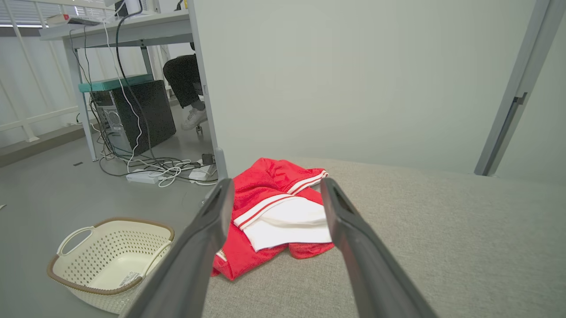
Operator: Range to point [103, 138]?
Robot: 59.0 inches.
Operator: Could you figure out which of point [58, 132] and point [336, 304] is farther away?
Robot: Point [58, 132].
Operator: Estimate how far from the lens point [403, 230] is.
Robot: 11.7 inches.
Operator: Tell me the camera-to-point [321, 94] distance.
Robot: 28.7 inches.
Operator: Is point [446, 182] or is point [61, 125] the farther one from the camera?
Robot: Point [61, 125].
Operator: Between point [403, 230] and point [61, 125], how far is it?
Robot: 100.3 inches.
